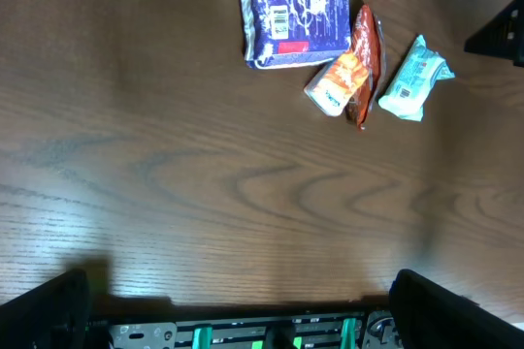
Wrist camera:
**Question:** From the tips of the fingers, how far is it to the purple packet at (298, 30)? Use m.
**Answer:** 0.325 meters

**Question:** Homework: given the wrist camera view, must the robot's hand move up or down to point directly at the barcode at (278, 20)?
**Answer:** up

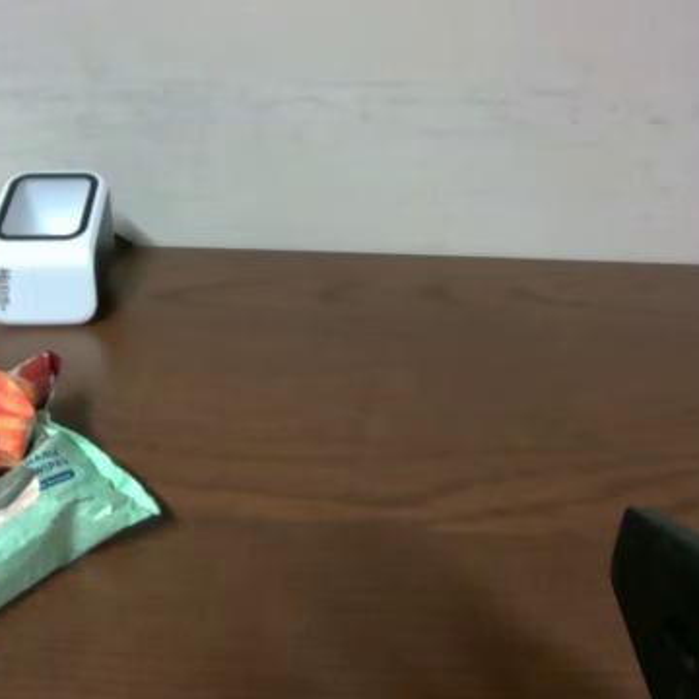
**Question:** From the tips of the fingers, how far is it to the green packet at (65, 501)? Use m.
**Answer:** 0.206 meters

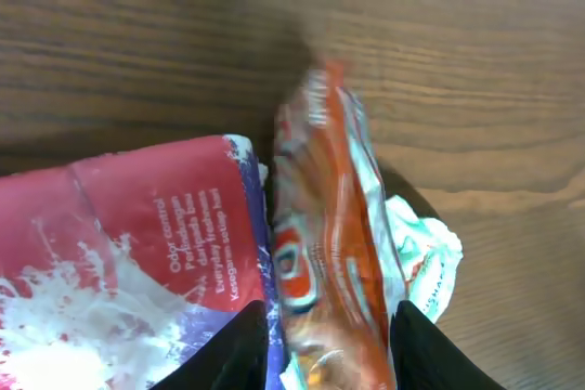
**Question:** From the tips of the fingers, how far is it to the orange-red snack packet at (334, 283)? Use m.
**Answer:** 0.021 meters

